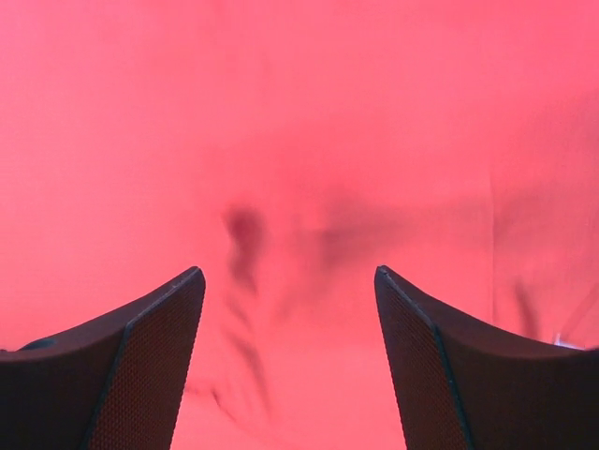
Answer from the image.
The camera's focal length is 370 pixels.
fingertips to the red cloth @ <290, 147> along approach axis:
8.7cm
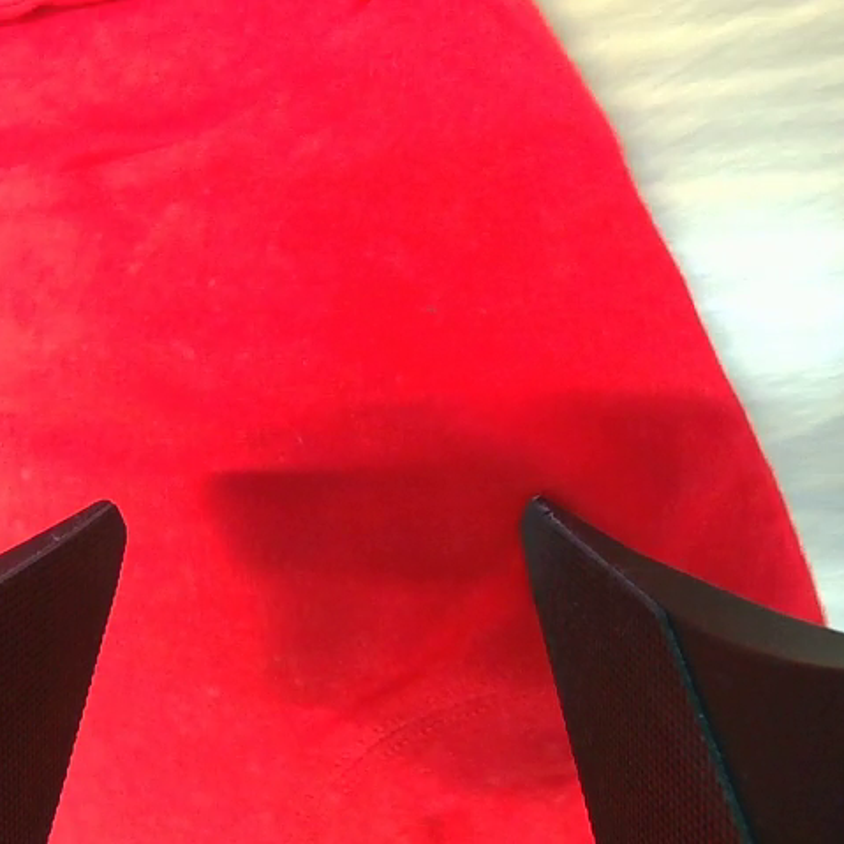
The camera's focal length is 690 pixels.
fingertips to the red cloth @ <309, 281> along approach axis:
4.2cm
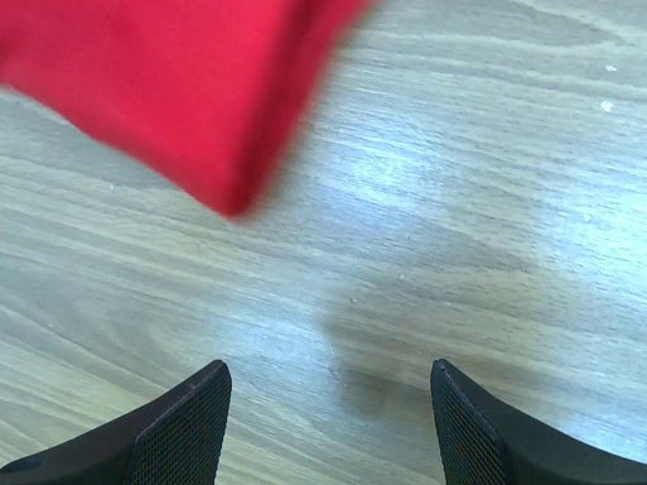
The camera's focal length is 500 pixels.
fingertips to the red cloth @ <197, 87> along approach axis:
9.9cm
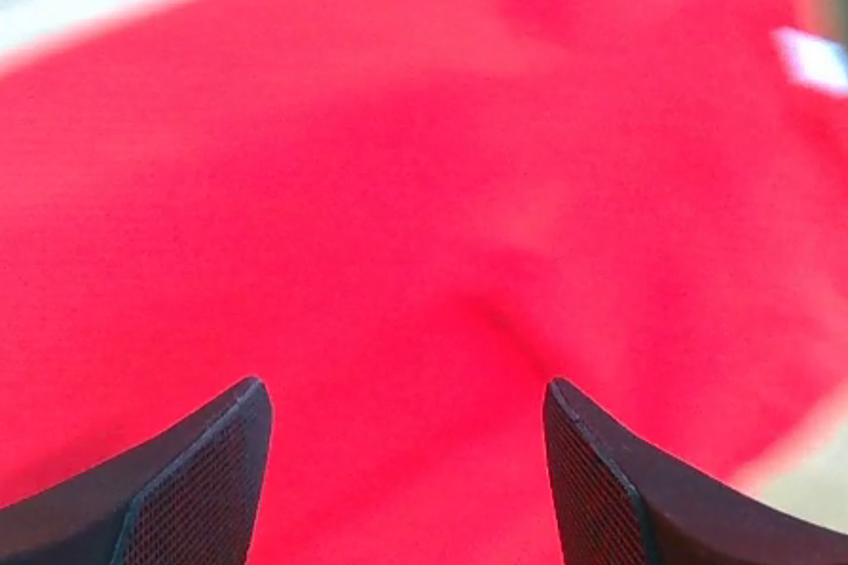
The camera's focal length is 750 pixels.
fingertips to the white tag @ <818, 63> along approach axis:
22.5cm
